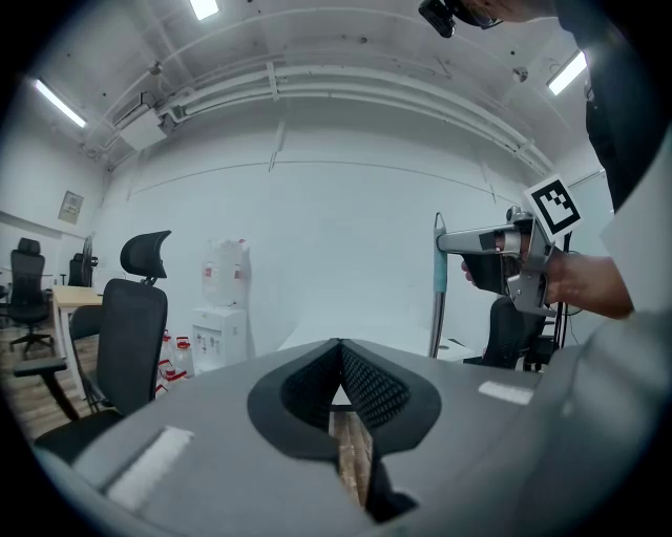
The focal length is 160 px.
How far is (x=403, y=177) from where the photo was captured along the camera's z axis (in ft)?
4.175

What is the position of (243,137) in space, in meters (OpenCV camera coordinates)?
(-1.035, -1.402, 1.278)

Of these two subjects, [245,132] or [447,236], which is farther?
[245,132]

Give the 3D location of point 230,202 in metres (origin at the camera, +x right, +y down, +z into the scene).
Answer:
(-0.951, -0.563, 1.183)

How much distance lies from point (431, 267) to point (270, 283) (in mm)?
1275

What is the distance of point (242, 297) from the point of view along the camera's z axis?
106.2cm

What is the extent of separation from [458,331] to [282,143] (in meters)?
2.395

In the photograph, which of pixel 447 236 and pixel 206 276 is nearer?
pixel 447 236

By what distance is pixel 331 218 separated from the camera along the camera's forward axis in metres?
1.199

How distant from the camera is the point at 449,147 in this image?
4.492 feet

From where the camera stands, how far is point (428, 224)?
1.231 metres

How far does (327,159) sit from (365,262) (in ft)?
3.238

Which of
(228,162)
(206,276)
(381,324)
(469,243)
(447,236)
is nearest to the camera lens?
(469,243)

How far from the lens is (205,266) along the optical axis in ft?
2.804

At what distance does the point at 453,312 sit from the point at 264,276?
5.122 ft

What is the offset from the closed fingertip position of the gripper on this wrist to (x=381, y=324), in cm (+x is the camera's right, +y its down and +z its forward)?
(31.3, 37.9, 100.4)

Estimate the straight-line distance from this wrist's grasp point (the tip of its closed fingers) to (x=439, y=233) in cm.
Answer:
19.4

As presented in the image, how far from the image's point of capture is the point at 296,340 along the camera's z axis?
2.489 feet

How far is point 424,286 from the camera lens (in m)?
1.172

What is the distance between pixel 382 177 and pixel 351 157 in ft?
1.134

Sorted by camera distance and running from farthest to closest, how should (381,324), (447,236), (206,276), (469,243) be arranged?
(381,324)
(206,276)
(447,236)
(469,243)

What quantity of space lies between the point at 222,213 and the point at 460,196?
226.2 centimetres

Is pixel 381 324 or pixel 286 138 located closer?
pixel 381 324

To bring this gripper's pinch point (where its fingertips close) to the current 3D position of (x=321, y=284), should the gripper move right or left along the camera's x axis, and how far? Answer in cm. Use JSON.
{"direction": "left", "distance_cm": 12.9}

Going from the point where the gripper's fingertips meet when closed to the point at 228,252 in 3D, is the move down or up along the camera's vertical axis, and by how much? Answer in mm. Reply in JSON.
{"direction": "up", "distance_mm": 151}

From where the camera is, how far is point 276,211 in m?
1.189

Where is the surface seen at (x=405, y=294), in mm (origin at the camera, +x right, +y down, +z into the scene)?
(520, 214, 1160)
